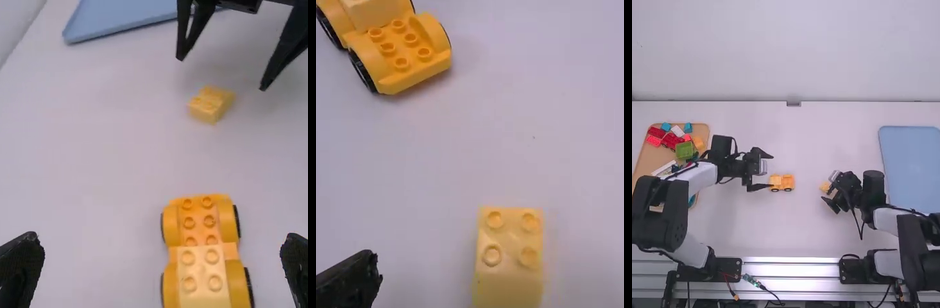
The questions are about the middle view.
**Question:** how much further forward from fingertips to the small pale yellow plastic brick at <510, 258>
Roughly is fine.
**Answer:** 21 mm

